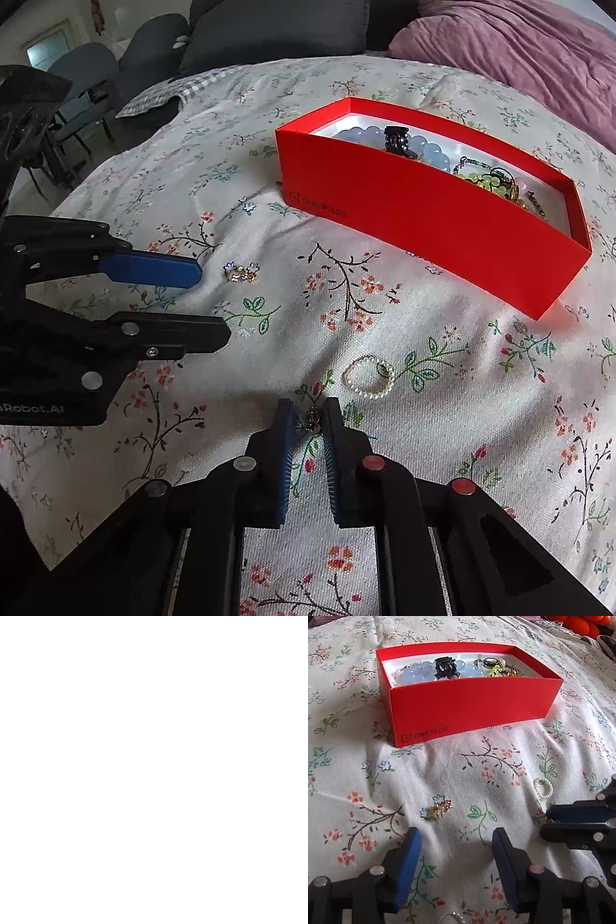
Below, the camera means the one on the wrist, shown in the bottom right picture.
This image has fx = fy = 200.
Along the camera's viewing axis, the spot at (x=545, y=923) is 4.4 centimeters out.
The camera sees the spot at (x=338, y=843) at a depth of 10.1 centimeters.
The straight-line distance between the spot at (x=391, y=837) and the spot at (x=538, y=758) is 14.2 centimeters.
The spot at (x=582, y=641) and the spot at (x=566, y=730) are 51.3 centimeters apart.
